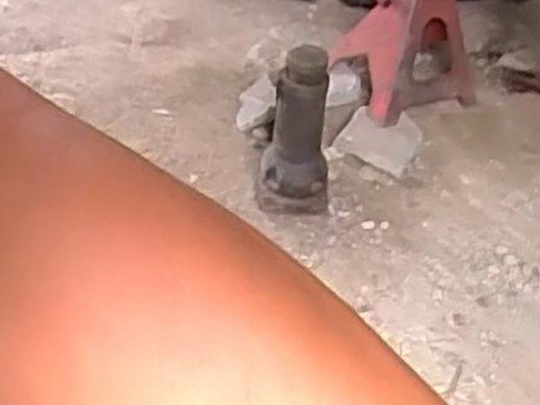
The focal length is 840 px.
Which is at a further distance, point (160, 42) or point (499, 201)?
point (160, 42)

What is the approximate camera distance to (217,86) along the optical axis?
1208 millimetres

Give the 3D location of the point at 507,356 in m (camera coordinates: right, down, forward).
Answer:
(0.243, 0.157, 0.855)

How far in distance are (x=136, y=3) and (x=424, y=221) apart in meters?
0.617

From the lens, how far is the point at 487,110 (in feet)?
3.800

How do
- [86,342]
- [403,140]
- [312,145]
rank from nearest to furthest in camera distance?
1. [86,342]
2. [312,145]
3. [403,140]

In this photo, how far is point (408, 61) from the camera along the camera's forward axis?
1.081 m

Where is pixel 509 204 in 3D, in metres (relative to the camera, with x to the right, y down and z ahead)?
(0.294, 0.003, 1.017)

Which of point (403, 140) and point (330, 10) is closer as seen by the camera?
point (403, 140)

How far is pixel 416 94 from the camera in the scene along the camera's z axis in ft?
3.704

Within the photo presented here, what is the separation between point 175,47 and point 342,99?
11.36 inches

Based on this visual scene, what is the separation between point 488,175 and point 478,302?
0.208 m

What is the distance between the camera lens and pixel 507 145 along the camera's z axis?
1.101 metres

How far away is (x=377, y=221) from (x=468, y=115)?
0.240m

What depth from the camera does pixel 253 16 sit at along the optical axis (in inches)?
54.87

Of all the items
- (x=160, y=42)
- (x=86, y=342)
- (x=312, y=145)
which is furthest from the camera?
(x=160, y=42)

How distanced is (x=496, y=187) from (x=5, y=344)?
35.45 inches

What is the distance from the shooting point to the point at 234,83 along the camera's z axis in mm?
1231

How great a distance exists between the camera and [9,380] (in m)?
0.215

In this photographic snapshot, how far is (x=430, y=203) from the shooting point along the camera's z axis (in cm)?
103.2

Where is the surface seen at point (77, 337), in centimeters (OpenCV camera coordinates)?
(-4.5, 3.1, 20.1)

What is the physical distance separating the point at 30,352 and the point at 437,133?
3.118 feet
